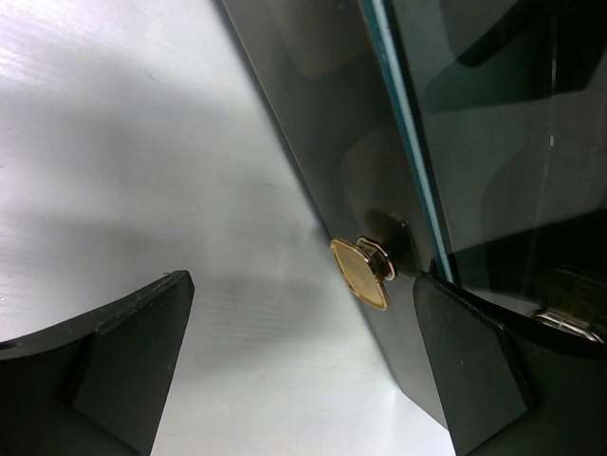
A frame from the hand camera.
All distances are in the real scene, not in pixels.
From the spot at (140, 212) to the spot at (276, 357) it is 11.3 centimeters.
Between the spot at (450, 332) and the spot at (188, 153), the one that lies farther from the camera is the spot at (188, 153).
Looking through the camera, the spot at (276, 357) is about 21.2 centimeters away.
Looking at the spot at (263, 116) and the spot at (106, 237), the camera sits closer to the spot at (106, 237).
